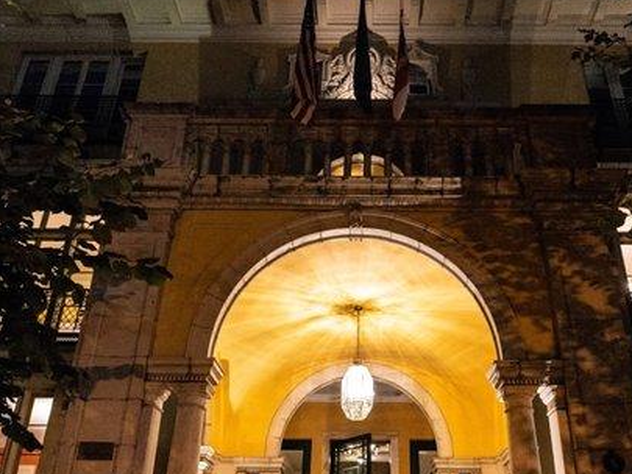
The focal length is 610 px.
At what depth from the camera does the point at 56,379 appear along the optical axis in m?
5.72

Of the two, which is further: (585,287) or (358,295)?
(358,295)

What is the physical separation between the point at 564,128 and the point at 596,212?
1881 mm

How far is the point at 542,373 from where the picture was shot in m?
9.14

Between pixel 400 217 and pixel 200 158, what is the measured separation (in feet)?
13.0

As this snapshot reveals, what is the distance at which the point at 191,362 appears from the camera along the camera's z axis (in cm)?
969

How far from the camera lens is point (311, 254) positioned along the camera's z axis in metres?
11.3

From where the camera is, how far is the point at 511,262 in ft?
33.5

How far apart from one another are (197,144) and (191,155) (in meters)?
0.26

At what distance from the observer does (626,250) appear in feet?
40.7

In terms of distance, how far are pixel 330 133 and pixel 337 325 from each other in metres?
4.77

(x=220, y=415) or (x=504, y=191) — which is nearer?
(x=504, y=191)

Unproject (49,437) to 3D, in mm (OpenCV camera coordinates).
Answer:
(-4037, 3052, 9662)

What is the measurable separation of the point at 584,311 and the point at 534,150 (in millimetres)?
3188

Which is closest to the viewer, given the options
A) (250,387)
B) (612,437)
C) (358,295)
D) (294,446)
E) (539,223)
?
(612,437)

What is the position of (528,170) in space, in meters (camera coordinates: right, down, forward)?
(3.72, -1.16, 10.53)

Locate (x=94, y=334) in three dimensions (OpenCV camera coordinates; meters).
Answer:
(-3.50, 1.55, 10.05)

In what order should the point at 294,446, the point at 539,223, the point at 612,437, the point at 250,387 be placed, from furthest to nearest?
1. the point at 294,446
2. the point at 250,387
3. the point at 539,223
4. the point at 612,437

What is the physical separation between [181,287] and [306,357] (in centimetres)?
580

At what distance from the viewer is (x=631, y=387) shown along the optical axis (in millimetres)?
8974

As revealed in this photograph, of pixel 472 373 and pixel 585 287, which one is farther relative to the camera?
pixel 472 373

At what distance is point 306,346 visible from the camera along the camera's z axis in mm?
14994

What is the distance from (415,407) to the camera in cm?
1969
